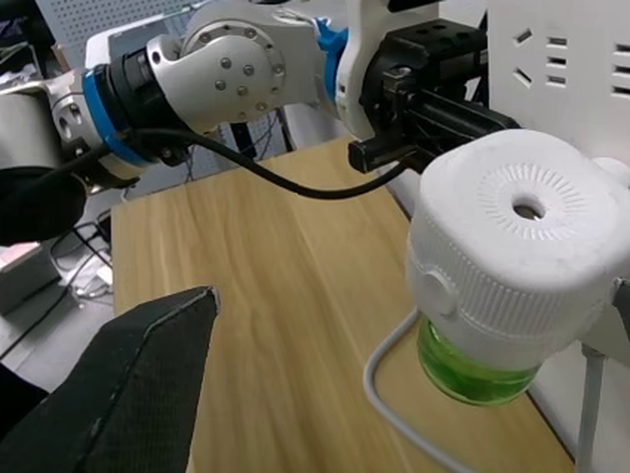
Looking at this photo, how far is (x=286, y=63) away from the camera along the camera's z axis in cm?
30.6

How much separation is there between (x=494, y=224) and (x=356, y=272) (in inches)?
15.88

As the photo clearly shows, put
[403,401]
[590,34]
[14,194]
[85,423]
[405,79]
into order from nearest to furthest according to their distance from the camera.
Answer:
1. [85,423]
2. [590,34]
3. [405,79]
4. [14,194]
5. [403,401]

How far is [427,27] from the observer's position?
10.03 inches

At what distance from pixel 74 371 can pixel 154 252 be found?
560 mm

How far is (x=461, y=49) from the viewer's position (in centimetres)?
24.2

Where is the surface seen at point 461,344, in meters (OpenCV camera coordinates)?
(0.038, 0.028, 0.146)

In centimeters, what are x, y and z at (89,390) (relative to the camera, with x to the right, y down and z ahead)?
(-2.5, 1.8, 6.8)

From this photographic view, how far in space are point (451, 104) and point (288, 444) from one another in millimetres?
280

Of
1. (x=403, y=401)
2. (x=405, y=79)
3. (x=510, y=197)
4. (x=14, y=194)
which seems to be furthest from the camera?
(x=403, y=401)

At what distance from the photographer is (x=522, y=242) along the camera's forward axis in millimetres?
130

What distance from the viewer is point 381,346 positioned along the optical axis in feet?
1.49

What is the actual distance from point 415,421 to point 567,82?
0.927 feet

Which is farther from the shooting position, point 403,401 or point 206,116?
point 403,401

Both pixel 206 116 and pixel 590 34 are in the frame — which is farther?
pixel 206 116

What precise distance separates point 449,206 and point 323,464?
30.5 centimetres

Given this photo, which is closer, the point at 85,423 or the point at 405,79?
the point at 85,423

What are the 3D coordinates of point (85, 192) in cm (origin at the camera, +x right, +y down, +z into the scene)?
(-12.9, -2.5, 34.1)

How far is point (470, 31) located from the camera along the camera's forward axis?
249mm

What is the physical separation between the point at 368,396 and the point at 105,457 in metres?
0.38

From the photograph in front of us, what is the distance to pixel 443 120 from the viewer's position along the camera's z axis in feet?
0.74

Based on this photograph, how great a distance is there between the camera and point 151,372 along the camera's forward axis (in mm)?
76

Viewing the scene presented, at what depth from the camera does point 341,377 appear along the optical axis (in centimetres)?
44.6
